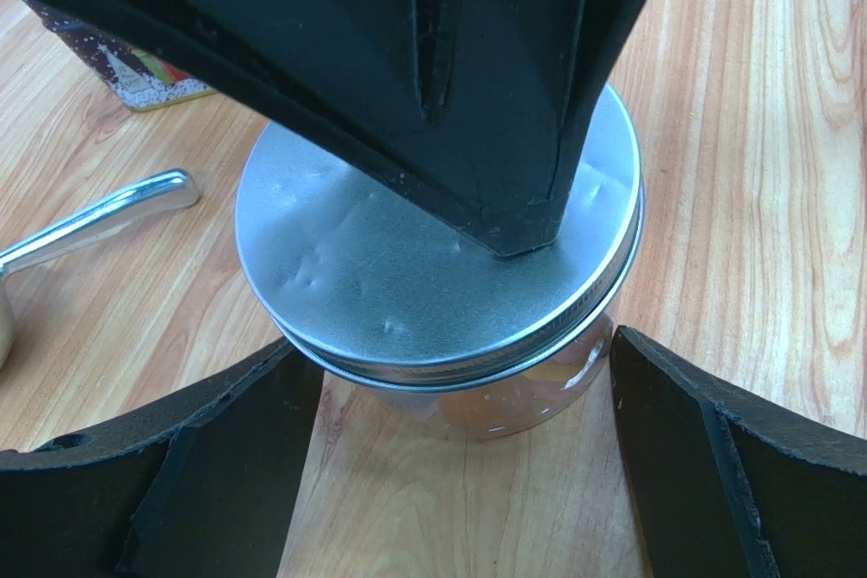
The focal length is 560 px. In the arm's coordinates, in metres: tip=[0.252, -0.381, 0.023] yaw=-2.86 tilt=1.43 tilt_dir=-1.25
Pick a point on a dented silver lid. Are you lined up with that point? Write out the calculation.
Dented silver lid: pixel (404, 269)
Spot straight below the gripper: (467, 344)
Error right in the image ≈ 0.001 m
Error up in the image ≈ -0.010 m (measured parallel to the ground, though from here the point appears above the landing spot)
Image right, in the arm's axes = (cos(yaw), sin(yaw)) = (cos(-2.86), sin(-2.86)) = (-0.961, -0.278)
Image up, in the arm's axes = (-sin(yaw), cos(yaw)) = (0.278, -0.961)
Move = error right × image right + error up × image up = 0.001 × (-0.961, -0.278) + (-0.010) × (0.278, -0.961) = (-0.004, 0.009) m
Goal = tip + move = (0.252, -0.381) + (-0.004, 0.009) = (0.248, -0.372) m
Distance to move = √((-0.004)² + 0.009²) = 0.010 m
Lined up (within 0.02 m)? 0.010 < 0.02, so yes
